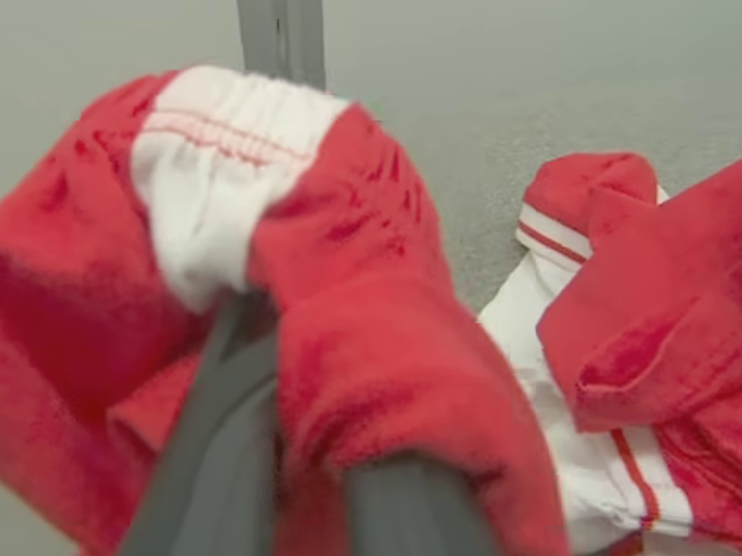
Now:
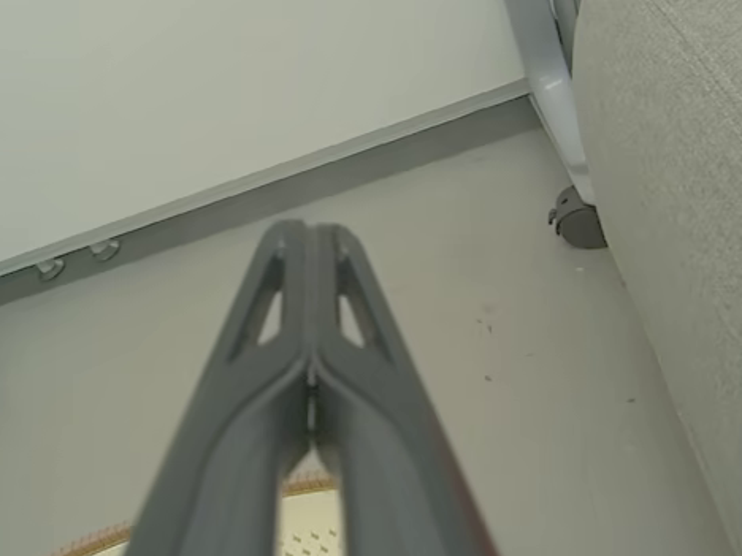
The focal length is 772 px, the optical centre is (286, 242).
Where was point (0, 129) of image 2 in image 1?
out of view
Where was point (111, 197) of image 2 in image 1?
out of view
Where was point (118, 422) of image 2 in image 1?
out of view
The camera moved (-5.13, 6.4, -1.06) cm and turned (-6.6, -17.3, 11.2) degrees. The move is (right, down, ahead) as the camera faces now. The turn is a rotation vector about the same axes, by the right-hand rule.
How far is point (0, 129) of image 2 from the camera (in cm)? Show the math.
Match in image 1: out of view, so can't triangulate
Depth by eye ≈ 90.9 cm
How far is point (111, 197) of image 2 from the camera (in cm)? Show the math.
Match in image 1: out of view, so can't triangulate
Depth by eye ≈ 97.0 cm
